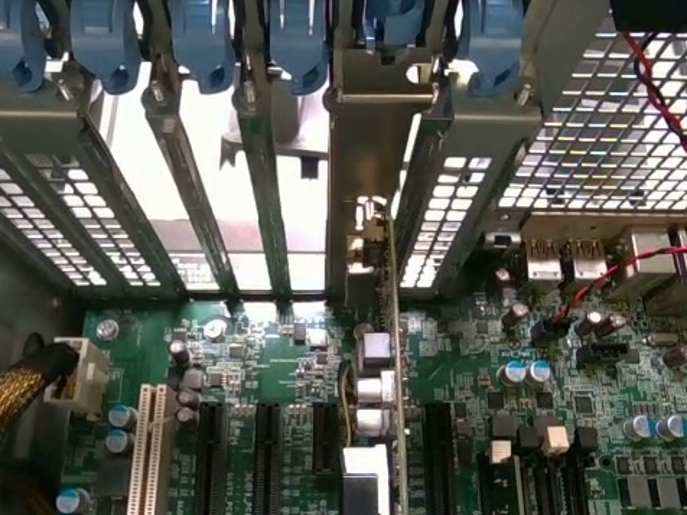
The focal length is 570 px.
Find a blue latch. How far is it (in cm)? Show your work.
Position in the image: (198, 31)
Edge pixels: (171, 37), (232, 32)
Apparent span = sqrt((232 - 171)^2 + (37 - 32)^2) = 61 px
Physical span ≈ 1.2 cm
Depth = focal length * physical span / apparent span = 570 * 1.2 / 61 = 11.2 cm
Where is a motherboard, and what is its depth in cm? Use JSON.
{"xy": [673, 390], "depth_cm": 21.7}
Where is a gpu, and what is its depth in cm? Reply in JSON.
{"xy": [374, 406], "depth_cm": 14.1}
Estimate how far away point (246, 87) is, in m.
0.125
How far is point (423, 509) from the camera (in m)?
0.200
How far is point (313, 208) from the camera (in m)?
0.270
